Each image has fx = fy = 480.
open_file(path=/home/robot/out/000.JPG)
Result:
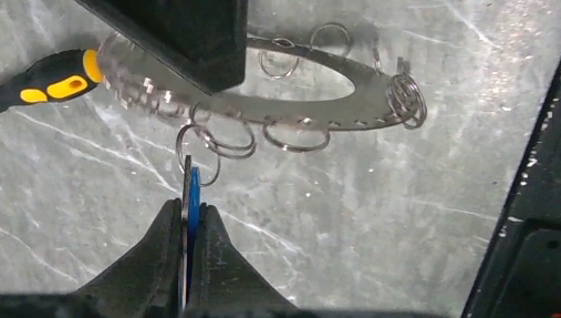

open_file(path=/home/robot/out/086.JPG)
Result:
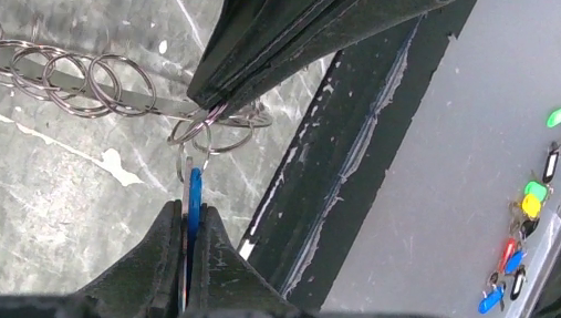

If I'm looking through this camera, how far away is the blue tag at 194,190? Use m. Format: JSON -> {"answer_m": 0.129}
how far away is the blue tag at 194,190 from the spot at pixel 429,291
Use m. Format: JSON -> {"answer_m": 0.498}
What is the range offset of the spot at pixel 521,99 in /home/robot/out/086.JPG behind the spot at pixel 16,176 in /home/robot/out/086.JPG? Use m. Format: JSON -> {"answer_m": 0.338}
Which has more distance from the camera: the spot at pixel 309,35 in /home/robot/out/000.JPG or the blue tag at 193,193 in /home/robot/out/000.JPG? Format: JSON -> {"answer": "spot at pixel 309,35 in /home/robot/out/000.JPG"}
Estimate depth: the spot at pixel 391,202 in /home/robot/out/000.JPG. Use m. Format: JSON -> {"answer_m": 0.322}
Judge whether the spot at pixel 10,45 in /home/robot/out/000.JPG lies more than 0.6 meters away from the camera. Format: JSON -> {"answer": false}
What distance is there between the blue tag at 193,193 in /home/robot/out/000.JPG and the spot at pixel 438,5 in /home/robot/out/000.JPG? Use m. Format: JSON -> {"answer_m": 0.196}
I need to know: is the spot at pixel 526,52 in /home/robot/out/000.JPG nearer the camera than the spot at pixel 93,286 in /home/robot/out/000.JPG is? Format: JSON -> {"answer": false}
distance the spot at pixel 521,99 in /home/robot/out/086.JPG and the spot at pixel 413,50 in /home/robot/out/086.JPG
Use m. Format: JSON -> {"answer_m": 0.219}
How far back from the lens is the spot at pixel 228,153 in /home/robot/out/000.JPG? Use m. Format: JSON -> {"answer_m": 0.322}
